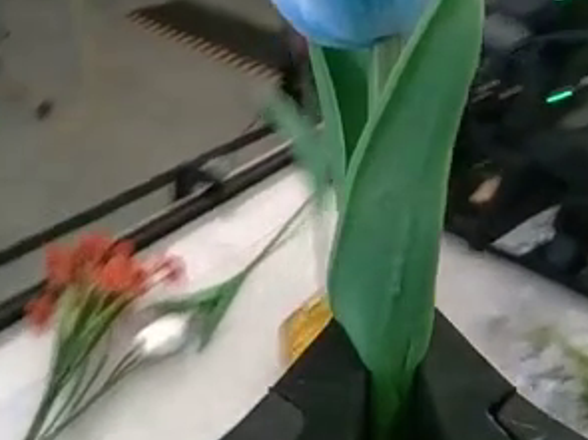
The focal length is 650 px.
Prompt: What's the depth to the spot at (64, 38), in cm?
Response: 348.8 cm

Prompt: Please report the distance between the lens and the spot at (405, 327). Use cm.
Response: 8.8 cm

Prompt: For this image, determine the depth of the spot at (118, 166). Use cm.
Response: 249.7 cm

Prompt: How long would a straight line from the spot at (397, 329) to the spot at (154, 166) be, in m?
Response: 2.500 m

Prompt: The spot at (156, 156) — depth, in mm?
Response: 2574 mm

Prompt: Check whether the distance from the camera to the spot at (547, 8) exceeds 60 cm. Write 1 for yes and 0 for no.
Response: 0

